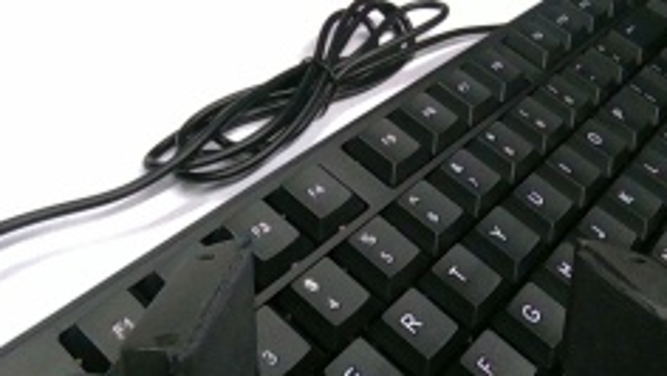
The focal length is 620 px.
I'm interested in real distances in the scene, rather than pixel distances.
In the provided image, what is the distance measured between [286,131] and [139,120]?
0.152 ft

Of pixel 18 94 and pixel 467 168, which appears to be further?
pixel 18 94

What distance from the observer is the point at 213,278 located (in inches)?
3.35

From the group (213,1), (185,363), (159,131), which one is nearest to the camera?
(185,363)

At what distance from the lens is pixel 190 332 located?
0.231 feet

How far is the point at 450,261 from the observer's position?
0.15 metres

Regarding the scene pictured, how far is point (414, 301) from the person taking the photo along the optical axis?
13.8 centimetres

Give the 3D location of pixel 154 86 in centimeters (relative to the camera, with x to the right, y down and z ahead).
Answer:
(-5.8, -3.3, 20.6)

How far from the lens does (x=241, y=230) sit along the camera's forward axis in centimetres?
14.3

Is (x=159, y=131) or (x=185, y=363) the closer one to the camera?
(x=185, y=363)

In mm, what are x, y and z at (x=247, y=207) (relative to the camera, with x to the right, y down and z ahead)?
(-20, 5, 148)

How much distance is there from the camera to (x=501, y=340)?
0.14 metres

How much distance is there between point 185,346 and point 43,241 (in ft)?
0.36

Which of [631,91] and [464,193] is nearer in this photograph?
[464,193]

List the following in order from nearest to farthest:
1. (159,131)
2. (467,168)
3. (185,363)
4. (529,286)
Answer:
(185,363)
(529,286)
(467,168)
(159,131)

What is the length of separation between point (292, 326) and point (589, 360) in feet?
0.21

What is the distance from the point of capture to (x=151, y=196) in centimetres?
17.4

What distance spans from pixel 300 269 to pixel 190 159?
0.177ft

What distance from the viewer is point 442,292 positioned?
0.14 metres

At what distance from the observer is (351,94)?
0.21 metres

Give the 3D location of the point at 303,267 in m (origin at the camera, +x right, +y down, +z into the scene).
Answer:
(-0.007, 0.018, 0.142)

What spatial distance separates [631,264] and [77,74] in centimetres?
17.8

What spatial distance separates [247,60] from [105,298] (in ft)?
0.38
